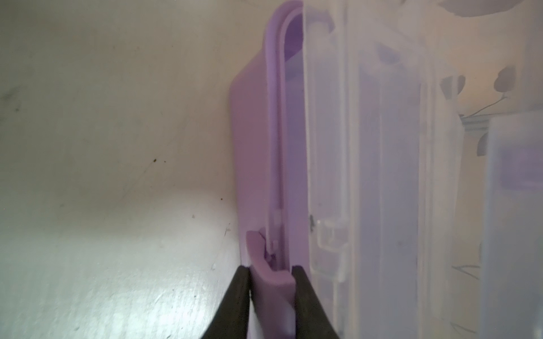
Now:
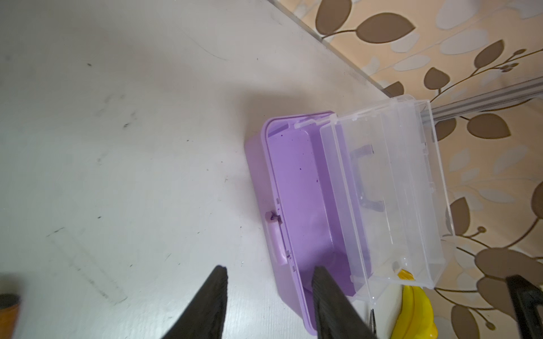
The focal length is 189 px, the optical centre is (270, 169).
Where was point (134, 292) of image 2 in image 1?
out of view
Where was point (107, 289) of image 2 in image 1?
out of view
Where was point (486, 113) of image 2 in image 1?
out of view
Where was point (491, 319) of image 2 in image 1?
out of view
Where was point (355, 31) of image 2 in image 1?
out of view
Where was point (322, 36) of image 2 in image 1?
out of view
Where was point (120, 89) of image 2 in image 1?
out of view
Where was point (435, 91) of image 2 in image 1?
[503, 95]
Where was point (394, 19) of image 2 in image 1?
out of view
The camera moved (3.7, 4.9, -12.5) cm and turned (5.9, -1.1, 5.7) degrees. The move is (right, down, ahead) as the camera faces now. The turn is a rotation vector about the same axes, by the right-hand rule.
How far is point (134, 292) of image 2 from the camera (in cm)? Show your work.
Match in image 1: out of view, so can't triangulate
Depth by eye ≈ 20.2 cm
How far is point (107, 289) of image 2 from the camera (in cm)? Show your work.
Match in image 1: out of view, so can't triangulate
Depth by eye ≈ 19.0 cm
